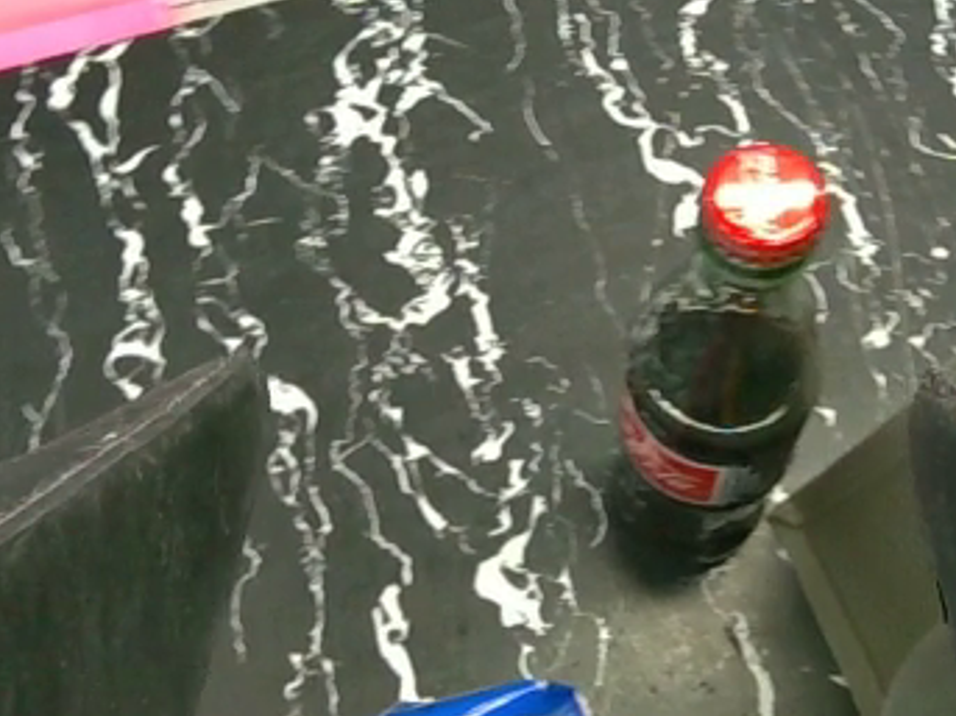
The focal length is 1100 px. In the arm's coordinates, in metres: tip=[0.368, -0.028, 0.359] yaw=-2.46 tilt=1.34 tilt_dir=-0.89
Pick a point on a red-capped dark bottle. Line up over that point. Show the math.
Red-capped dark bottle: pixel (720, 369)
Where the gripper would land: (587, 669)
Gap right in the picture ≈ 0.036 m
Gap up in the picture ≈ 0.053 m
Picture right, in the arm's axes = (cos(yaw), sin(yaw)) = (cos(-2.46), sin(-2.46)) = (-0.777, -0.630)
Picture up, in the arm's axes = (-sin(yaw), cos(yaw)) = (0.630, -0.777)
Move = gap right × picture right + gap up × picture up = 0.036 × (-0.777, -0.630) + 0.053 × (0.630, -0.777) = (0.005, -0.064) m
Goal = tip + move = (0.368, -0.028) + (0.005, -0.064) = (0.373, -0.092) m
Length of the move = √(0.005² + (-0.064)²) = 0.064 m
Lined up before the move (within 0.02 m)? 0.064 ≥ 0.02, so no
